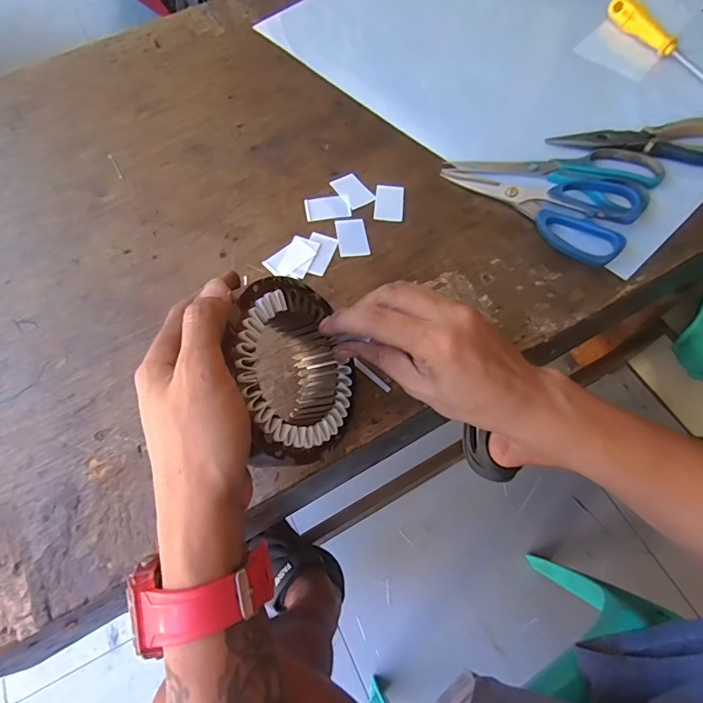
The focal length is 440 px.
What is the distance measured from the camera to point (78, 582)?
307 millimetres

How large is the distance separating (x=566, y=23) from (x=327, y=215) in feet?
2.06

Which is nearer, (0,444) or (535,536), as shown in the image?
(0,444)

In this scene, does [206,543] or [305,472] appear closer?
[206,543]

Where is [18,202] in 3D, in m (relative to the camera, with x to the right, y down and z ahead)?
(-0.360, -0.161, 0.477)

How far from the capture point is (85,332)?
0.39m

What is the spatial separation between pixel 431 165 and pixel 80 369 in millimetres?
388

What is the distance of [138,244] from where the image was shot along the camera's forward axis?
436mm

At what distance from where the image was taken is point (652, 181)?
16.74 inches

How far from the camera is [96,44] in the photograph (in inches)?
23.28

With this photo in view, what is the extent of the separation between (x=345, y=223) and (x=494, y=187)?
0.15 metres

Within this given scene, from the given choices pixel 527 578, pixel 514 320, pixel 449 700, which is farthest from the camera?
pixel 527 578

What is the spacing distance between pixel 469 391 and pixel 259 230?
269 millimetres

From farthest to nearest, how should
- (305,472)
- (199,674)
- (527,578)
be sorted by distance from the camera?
(527,578) → (305,472) → (199,674)

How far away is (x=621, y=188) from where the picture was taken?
1.356 ft

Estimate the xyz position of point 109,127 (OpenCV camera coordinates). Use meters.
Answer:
(-0.283, -0.262, 0.516)

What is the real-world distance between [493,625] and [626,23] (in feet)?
3.18

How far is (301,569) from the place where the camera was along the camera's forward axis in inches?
24.63

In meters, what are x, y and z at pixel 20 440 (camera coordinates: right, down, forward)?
(-0.267, 0.072, 0.355)

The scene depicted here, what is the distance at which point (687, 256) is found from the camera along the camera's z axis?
15.53 inches

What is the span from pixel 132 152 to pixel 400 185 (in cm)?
30.4

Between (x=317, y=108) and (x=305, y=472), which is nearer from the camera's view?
(x=305, y=472)

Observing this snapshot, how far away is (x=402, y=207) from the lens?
435 millimetres
